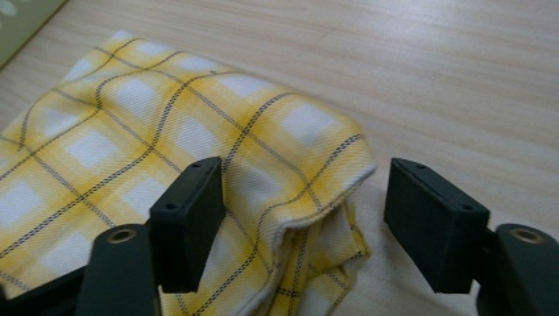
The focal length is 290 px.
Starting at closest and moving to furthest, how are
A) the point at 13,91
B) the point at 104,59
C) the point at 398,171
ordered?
the point at 398,171, the point at 104,59, the point at 13,91

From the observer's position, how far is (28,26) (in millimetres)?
210

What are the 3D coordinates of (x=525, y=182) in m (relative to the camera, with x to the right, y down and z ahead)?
(0.094, 0.009, 0.108)

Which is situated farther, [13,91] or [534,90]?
[13,91]

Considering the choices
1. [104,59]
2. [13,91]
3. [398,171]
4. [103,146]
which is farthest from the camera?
[13,91]

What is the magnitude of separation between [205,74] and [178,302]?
7.3 centimetres

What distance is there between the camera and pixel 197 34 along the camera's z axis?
18.0cm

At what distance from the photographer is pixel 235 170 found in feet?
0.297

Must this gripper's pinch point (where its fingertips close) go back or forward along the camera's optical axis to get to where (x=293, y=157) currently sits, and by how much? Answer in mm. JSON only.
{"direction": "back", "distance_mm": 31}

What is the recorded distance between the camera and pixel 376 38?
0.151 metres

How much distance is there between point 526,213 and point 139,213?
0.140 metres

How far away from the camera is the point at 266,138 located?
85 millimetres

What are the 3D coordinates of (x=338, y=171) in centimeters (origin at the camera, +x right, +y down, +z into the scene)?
(1.5, 0.4, 7.3)

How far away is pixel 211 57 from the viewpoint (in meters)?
0.169

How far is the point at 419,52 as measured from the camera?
0.465 feet

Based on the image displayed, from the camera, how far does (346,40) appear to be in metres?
0.154

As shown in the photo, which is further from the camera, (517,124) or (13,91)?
(13,91)

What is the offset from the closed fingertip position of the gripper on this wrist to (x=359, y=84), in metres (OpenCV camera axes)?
(0.031, -0.042, 0.028)

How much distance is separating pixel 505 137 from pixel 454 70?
0.127 ft

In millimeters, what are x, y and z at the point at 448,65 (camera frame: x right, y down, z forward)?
(81, -44, 135)

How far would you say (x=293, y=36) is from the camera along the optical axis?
6.42 inches

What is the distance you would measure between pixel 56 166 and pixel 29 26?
0.179 meters

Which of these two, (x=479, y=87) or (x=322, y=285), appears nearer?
(x=322, y=285)

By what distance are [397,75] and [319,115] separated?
79 mm

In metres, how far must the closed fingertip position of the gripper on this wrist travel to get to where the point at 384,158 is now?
0.038

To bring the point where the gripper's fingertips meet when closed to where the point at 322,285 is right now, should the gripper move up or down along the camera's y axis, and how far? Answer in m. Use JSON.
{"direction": "down", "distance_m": 0.040}
